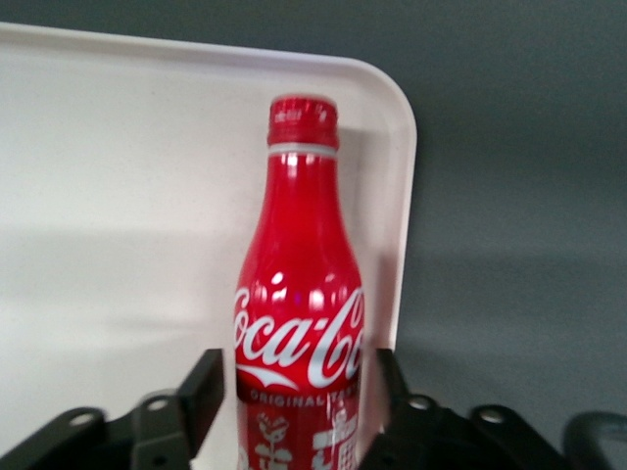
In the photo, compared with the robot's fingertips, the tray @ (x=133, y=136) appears higher.
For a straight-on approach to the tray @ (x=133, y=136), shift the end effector 7.9 cm to the left and 9.7 cm up.
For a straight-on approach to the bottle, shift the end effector 0.3 cm to the right and 3.5 cm up.
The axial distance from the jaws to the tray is 3.7 cm.
